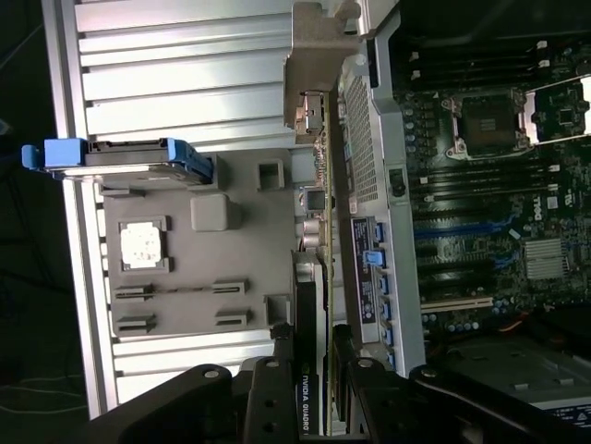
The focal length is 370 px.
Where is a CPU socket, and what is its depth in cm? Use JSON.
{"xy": [489, 115], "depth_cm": 41.0}
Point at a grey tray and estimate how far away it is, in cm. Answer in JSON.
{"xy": [241, 268], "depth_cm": 42.5}
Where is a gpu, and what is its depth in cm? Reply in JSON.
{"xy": [311, 296], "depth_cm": 14.1}
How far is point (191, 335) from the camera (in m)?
0.432
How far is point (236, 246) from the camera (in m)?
0.425
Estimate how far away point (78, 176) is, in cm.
28.7
